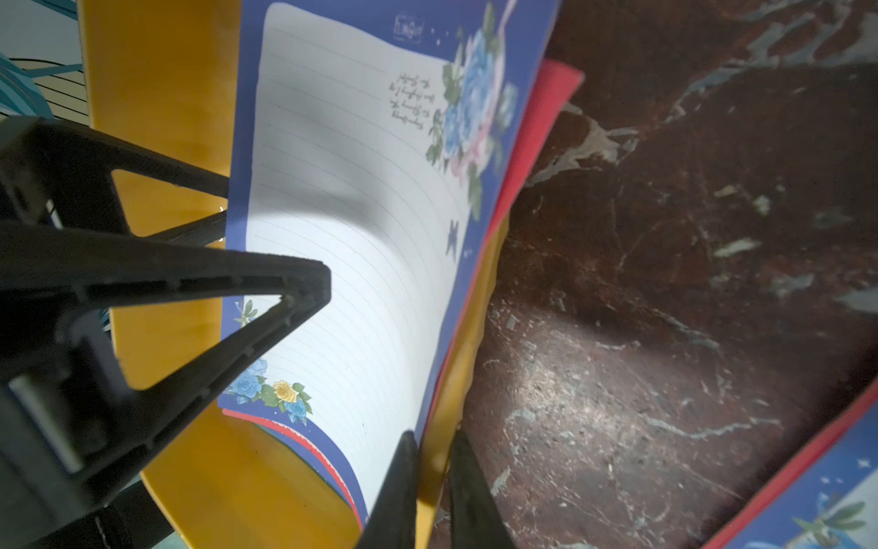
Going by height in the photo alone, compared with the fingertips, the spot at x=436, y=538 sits lower.
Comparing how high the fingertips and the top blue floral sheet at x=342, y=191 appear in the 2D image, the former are lower.
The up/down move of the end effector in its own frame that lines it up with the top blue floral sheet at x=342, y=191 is 5.4 centimetres up.
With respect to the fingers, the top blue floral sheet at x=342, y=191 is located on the left.
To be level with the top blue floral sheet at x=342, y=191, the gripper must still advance 8.2 centimetres.
